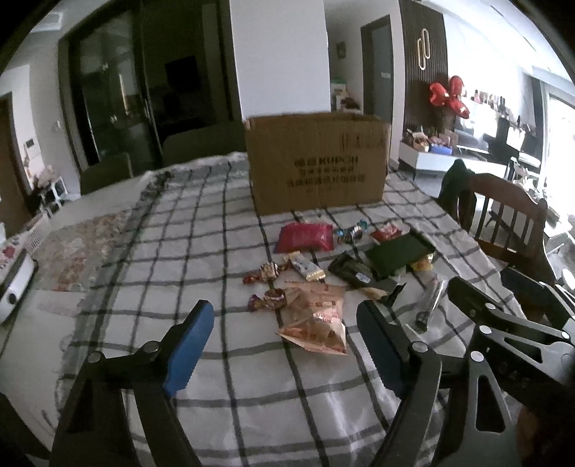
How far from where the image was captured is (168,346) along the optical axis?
71 mm

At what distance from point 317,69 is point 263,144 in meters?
1.286

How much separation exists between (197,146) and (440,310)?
857mm

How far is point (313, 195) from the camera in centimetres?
35.9

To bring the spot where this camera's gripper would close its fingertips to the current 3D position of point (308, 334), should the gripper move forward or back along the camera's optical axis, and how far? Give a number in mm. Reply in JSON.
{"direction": "forward", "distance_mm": 49}

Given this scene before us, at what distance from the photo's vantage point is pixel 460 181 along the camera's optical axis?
1.293ft

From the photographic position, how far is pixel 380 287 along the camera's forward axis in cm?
22.8

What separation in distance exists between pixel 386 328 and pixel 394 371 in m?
0.021

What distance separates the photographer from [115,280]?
0.904ft

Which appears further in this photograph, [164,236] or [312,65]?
[312,65]

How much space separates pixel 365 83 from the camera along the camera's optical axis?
102.34 inches

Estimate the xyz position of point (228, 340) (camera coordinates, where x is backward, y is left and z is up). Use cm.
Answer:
(-20.3, 5.7, -9.7)

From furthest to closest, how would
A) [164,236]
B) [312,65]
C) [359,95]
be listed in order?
[359,95] → [312,65] → [164,236]

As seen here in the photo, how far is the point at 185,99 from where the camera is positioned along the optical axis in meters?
1.260

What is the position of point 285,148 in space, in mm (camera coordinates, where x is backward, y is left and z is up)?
(-299, -1, 138)

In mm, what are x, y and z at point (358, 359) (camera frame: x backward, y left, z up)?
(-177, -68, -107)

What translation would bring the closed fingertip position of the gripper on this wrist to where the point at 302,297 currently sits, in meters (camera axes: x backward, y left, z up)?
(-0.074, -0.017, -0.016)

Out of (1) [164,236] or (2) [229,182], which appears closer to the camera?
(1) [164,236]

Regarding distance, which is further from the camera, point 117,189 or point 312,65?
point 312,65

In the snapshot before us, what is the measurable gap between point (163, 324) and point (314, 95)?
1.492 metres

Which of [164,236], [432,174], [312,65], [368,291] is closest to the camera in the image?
[368,291]

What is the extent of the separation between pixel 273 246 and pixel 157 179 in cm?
52.8

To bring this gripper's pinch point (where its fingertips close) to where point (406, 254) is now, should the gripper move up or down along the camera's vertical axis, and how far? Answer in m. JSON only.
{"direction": "up", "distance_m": 0.021}

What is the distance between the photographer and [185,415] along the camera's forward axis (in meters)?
0.139

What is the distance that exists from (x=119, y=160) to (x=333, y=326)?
99.2 centimetres

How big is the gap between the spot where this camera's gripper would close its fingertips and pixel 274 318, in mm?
101

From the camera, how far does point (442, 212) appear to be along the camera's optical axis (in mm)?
343
